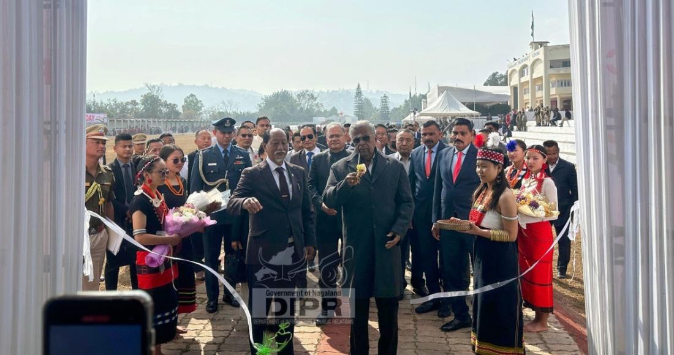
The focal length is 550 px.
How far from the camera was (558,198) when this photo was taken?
309 inches

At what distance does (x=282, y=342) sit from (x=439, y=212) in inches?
96.0

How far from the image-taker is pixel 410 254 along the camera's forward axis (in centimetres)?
1035

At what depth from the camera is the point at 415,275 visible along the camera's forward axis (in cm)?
715

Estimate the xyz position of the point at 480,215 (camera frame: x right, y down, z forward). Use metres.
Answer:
(1.20, 0.32, 4.59)

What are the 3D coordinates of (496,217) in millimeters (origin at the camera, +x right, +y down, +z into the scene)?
(1317, 331, 4512)

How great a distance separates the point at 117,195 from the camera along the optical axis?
6445 mm

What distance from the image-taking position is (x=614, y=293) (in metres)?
3.24

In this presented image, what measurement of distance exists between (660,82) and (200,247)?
17.7ft

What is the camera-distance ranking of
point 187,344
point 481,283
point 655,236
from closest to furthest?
point 655,236 → point 481,283 → point 187,344

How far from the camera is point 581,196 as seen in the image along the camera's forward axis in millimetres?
3469

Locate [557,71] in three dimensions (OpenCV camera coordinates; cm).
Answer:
(2216, -1060, 5484)

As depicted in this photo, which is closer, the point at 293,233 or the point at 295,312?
the point at 293,233

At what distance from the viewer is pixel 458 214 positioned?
605 centimetres

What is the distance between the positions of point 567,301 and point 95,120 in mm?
39527

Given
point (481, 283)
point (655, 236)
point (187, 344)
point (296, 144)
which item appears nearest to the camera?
point (655, 236)

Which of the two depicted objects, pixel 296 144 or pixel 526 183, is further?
pixel 296 144

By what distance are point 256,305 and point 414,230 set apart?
2671mm

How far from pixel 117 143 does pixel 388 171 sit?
3.85 metres

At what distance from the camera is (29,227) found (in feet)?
10.5

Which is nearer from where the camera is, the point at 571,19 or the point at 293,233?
the point at 571,19

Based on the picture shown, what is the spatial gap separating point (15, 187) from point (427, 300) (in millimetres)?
4770

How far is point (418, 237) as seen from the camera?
6.91 meters
